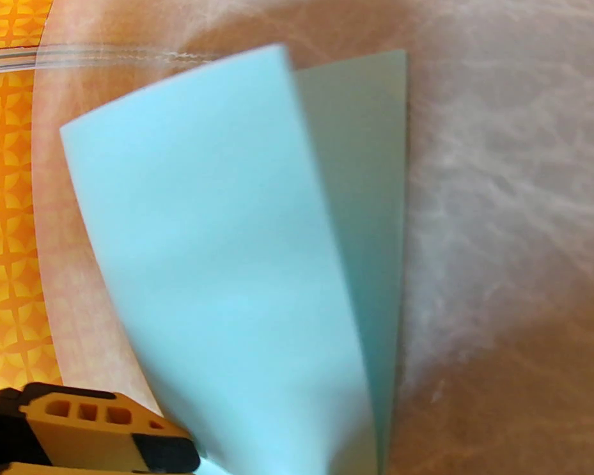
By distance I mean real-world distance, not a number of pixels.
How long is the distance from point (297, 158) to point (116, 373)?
216mm

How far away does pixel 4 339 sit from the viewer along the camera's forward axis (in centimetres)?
57.0

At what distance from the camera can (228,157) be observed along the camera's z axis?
0.254ft

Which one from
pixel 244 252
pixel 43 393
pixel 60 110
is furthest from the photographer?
pixel 60 110

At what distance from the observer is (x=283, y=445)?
3.70 inches

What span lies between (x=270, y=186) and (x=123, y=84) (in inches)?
5.15

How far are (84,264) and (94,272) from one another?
31 mm

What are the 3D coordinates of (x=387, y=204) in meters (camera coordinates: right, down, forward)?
(0.014, -0.005, 0.066)

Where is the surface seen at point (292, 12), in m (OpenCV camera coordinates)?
(-0.001, -0.047, 0.080)

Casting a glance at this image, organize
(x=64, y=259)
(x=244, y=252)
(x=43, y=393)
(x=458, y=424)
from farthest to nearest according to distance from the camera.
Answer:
(x=64, y=259) → (x=43, y=393) → (x=244, y=252) → (x=458, y=424)

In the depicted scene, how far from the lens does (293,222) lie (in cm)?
7.3

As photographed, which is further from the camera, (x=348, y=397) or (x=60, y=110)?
(x=60, y=110)

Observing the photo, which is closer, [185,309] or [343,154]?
[343,154]

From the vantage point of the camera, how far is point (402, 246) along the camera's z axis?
0.216 ft

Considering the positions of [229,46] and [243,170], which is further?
[229,46]

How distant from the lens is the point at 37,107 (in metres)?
0.486

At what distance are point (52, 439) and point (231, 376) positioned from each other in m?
0.079

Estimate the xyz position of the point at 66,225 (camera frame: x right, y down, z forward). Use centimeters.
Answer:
(-18.2, -1.3, 30.2)

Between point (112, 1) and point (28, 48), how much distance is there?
58.1cm

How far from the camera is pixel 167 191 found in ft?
0.300

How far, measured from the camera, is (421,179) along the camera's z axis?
0.203ft

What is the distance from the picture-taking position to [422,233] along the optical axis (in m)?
0.063

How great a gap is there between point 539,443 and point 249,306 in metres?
0.060
